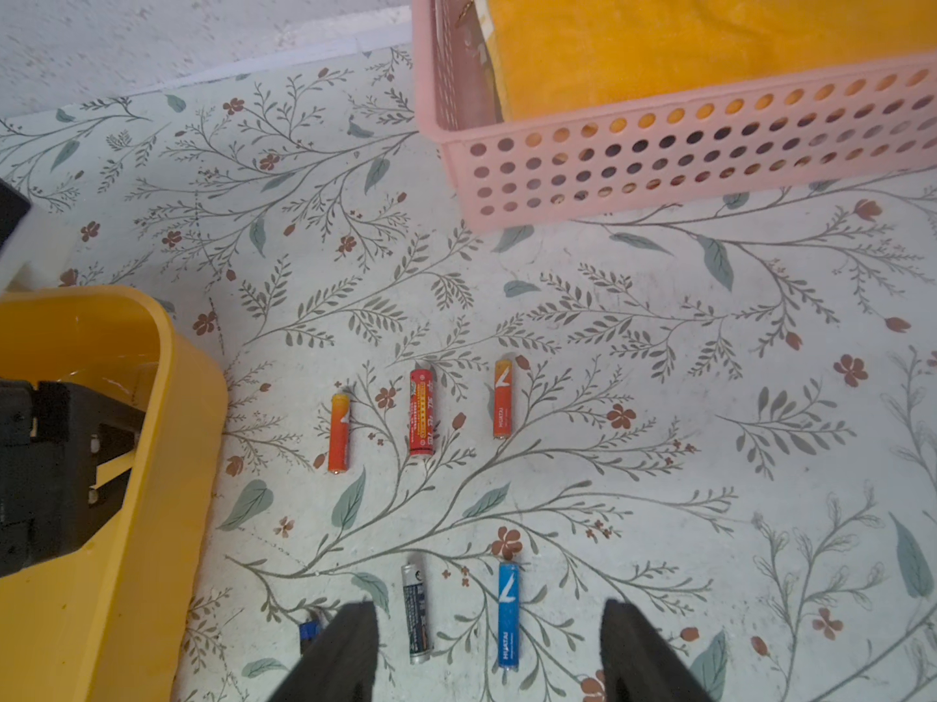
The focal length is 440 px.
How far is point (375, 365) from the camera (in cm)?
27.6
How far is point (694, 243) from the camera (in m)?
0.28
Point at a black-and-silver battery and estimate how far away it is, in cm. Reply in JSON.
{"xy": [412, 575], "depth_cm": 22.4}
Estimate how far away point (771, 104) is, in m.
0.22
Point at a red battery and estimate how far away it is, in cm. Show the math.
Location: (421, 377)
Edge pixels: (421, 369), (421, 455)
Span in the image = 455 - 369 = 86 px
Real span ≈ 4.7 cm
Distance = focal length × real span / span in the image = 440 × 4.7 / 86 = 24.0 cm
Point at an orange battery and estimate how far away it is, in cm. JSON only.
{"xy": [339, 434], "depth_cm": 25.4}
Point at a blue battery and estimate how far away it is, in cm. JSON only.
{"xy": [508, 578], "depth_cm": 21.9}
